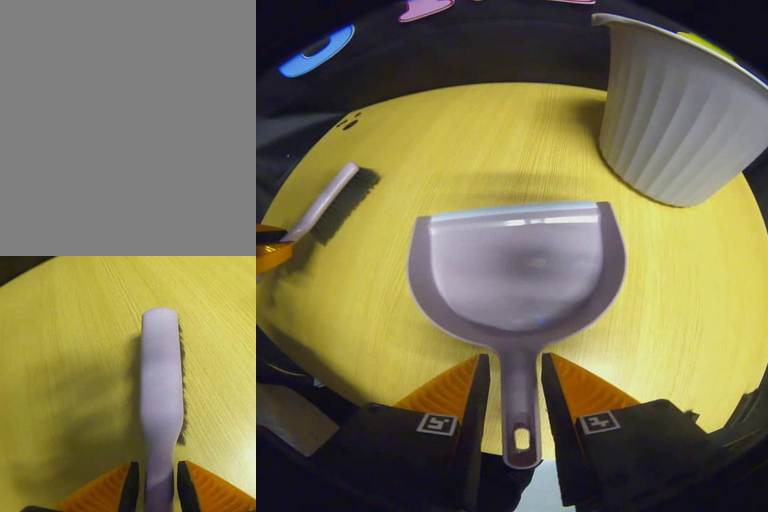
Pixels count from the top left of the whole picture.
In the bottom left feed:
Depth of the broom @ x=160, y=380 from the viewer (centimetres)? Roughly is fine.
About 15 centimetres from the camera.
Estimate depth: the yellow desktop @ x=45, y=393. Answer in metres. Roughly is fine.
Roughly 0.24 metres.
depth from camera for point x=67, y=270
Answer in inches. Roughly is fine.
The camera is 14 inches from point x=67, y=270.
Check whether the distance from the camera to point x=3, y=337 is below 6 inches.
no
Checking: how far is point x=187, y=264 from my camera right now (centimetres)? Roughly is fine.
It's 27 centimetres away.
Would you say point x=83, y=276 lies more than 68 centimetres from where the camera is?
no
